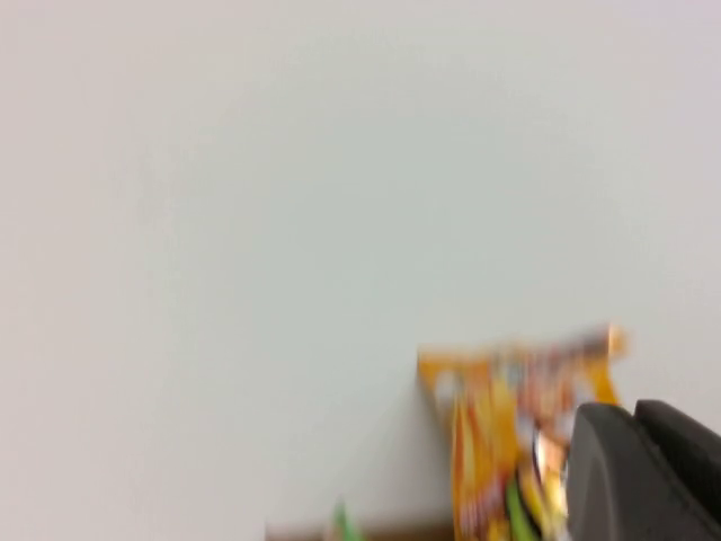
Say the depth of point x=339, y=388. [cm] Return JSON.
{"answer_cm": 59.8}
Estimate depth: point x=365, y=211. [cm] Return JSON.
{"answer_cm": 60.5}
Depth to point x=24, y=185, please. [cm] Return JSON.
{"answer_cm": 58.2}
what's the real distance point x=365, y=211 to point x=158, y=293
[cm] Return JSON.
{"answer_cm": 19.4}
